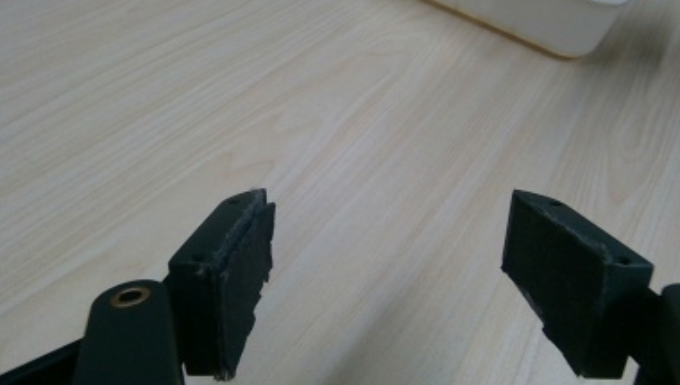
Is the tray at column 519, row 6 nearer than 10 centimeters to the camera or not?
No

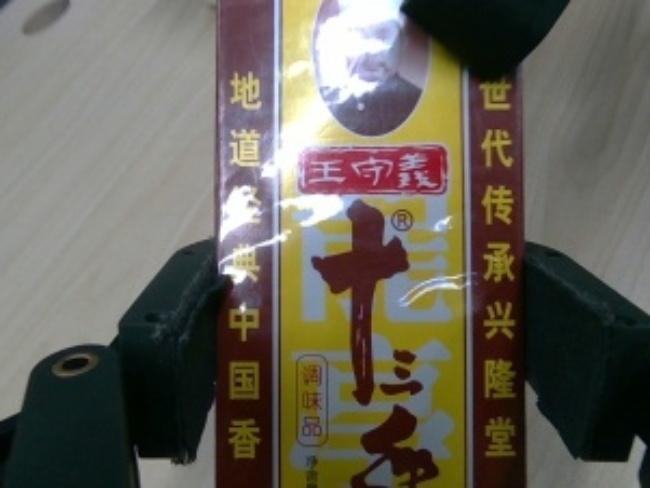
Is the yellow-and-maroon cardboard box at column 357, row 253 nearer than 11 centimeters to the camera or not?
Yes

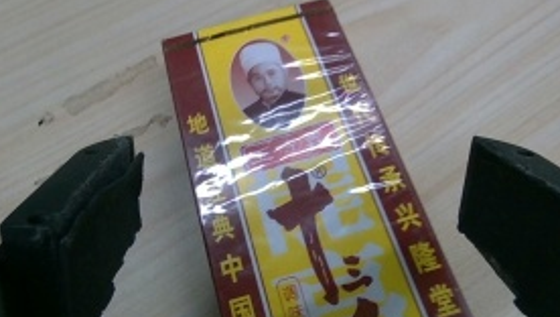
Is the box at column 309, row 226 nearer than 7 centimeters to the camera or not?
No

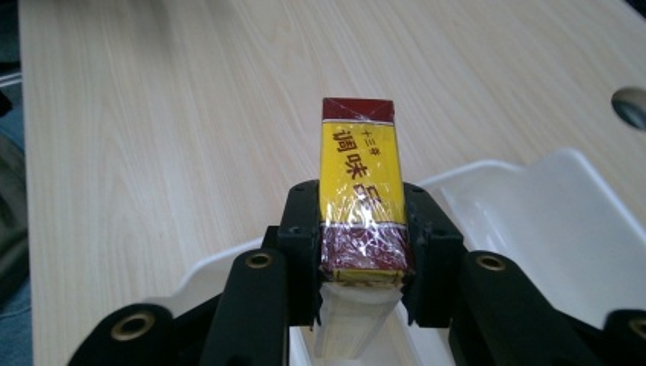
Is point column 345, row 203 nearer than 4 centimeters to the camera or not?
No

